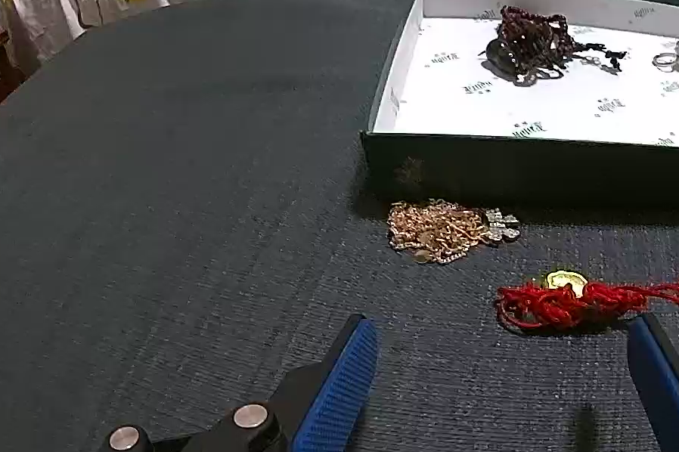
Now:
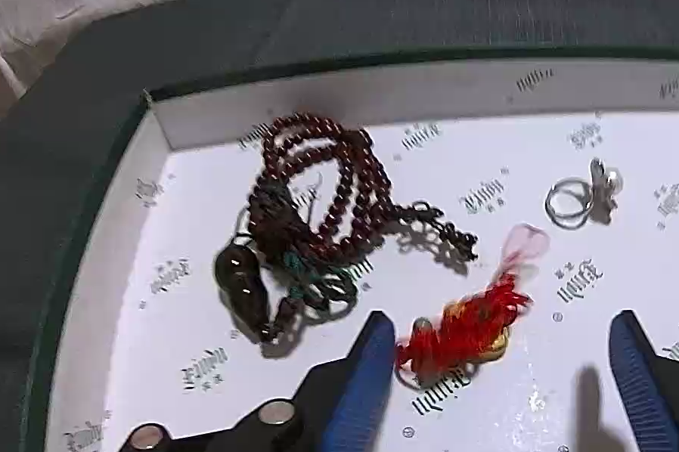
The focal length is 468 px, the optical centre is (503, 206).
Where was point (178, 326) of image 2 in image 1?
[455, 74]
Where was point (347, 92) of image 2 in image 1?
[545, 1]
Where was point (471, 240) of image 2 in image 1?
[620, 59]
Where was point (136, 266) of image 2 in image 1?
[416, 53]
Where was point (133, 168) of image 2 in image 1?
[416, 8]
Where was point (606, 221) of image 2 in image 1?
out of view
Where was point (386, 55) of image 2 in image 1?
out of view
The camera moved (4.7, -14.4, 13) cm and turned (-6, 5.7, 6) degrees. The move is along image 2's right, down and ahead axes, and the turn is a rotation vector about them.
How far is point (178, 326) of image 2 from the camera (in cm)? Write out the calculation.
In image 1: (455, 74)
Lens distortion: too large to triangulate
Depth by eye ≈ 12.8 cm
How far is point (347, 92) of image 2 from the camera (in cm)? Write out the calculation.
In image 1: (545, 1)
Lens distortion: too large to triangulate
Depth by eye ≈ 18.3 cm
